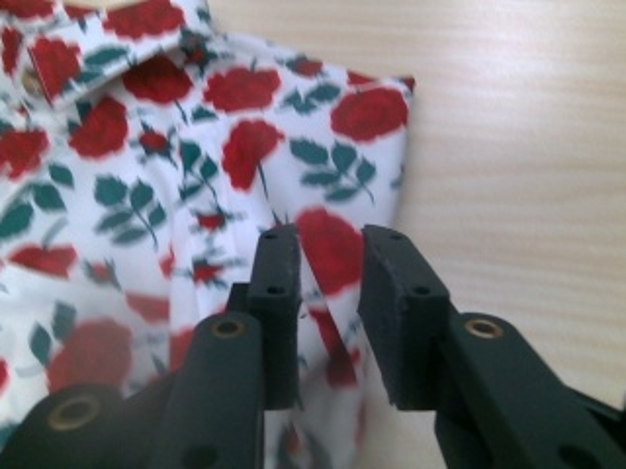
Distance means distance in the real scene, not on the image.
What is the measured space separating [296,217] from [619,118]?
0.15 metres

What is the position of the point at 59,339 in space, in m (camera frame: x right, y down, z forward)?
(-0.095, 0.039, 0.154)

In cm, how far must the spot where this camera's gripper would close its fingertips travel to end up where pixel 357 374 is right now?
4.5

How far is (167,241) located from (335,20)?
0.513 ft

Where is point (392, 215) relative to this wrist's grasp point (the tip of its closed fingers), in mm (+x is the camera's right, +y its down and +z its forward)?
(26, -13, 49)

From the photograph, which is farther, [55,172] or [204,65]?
[204,65]

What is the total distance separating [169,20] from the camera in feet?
0.69

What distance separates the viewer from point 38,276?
0.550 feet

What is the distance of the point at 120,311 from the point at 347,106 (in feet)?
0.42

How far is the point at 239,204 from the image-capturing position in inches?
6.76

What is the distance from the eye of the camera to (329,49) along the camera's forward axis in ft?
0.74

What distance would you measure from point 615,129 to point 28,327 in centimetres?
25.3

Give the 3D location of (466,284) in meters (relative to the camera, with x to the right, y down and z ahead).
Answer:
(0.055, 0.018, 0.157)

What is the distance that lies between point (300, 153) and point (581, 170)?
0.12 m

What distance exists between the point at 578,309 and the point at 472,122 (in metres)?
0.09

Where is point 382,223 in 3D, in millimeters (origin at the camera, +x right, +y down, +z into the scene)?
(25, -4, 158)

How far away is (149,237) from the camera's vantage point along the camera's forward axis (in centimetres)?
17.4

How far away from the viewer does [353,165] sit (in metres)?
0.17

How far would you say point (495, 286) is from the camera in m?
0.16

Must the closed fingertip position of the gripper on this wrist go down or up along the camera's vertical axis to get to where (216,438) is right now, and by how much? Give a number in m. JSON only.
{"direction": "down", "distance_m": 0.017}

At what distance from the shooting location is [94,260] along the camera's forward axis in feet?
0.56

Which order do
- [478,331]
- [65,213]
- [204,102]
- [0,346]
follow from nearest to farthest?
[478,331]
[0,346]
[65,213]
[204,102]

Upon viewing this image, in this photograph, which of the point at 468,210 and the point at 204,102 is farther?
the point at 204,102

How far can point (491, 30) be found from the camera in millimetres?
223

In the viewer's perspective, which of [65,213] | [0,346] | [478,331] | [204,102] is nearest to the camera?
[478,331]

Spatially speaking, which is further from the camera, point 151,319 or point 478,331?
point 151,319

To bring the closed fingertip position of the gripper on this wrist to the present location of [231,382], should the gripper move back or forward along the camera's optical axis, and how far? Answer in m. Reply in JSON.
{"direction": "back", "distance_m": 0.056}
